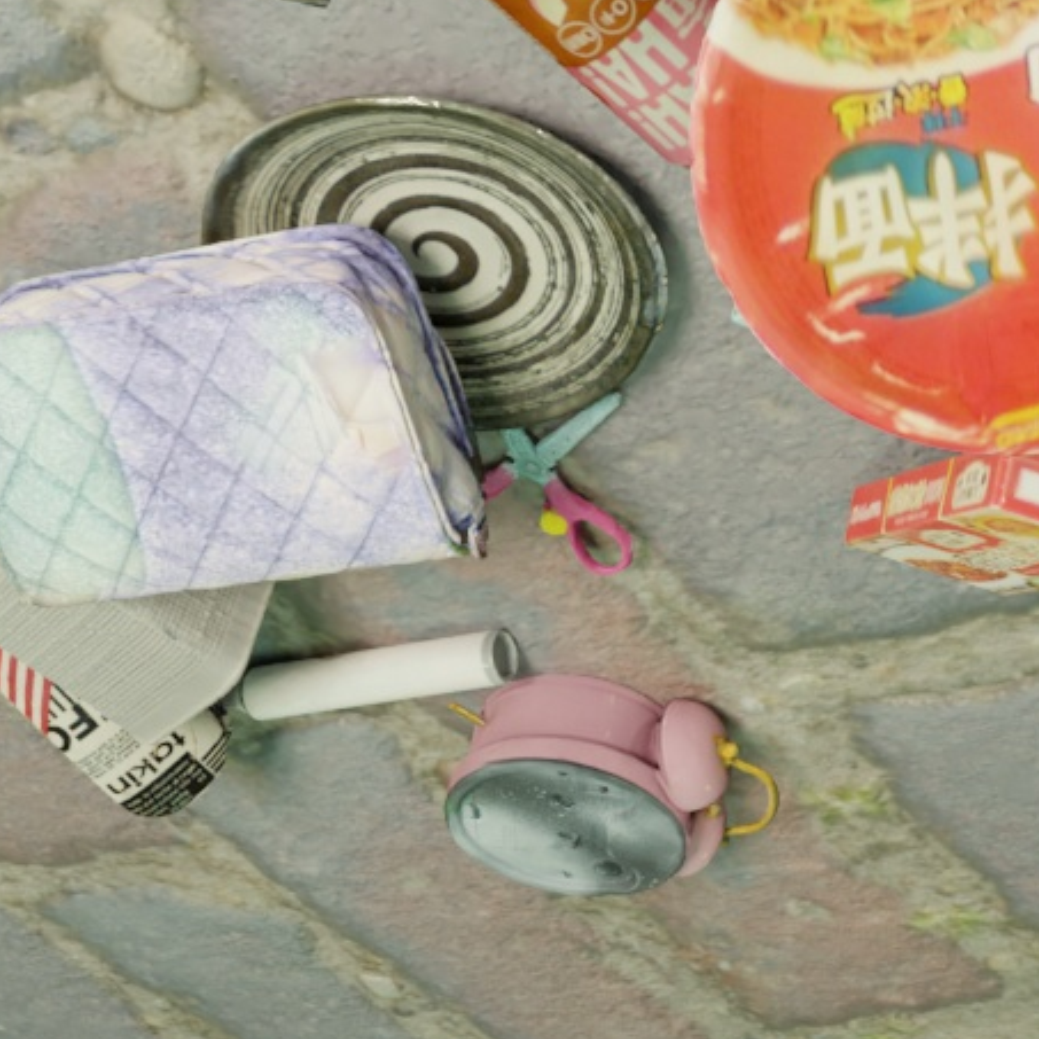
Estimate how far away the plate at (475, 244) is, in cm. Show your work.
Edges: (266, 126), (631, 377)
True size ≈ 16.8 cm
Size in pixels = sqrt((631 - 266)^2 + (377 - 126)^2) = 443 px
Focal length ≈ 2100 px
Distance = focal length * true size / size in pixels = 2100 * 16.8 / 443 = 79.6 cm
